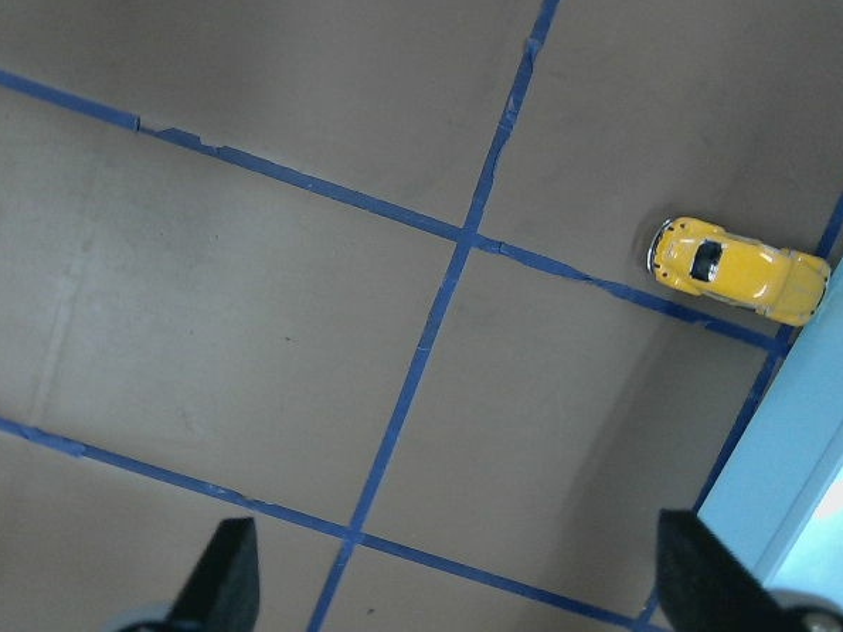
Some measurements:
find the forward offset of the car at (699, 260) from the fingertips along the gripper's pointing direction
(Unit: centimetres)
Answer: 27.2 cm.
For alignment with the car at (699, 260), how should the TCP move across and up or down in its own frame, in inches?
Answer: Right: 7.0 in / up: 1.9 in.
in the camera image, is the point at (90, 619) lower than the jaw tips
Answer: Yes.
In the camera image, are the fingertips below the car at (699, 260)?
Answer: Yes.
